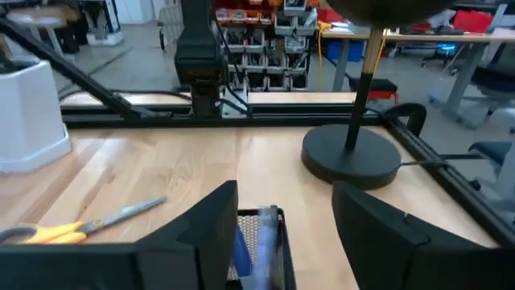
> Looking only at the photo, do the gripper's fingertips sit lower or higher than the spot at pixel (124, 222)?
In the photo, the gripper's fingertips appear higher than the spot at pixel (124, 222).
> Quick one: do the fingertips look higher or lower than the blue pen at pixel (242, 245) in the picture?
The fingertips are higher in the picture.
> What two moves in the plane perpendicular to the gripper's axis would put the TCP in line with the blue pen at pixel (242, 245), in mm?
In the end effector's frame, pointing the fingers straight at the blue pen at pixel (242, 245) calls for a shift of 22 millimetres to the left and 77 millimetres down.
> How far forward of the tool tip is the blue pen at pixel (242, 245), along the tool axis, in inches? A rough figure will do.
It's 2 inches.
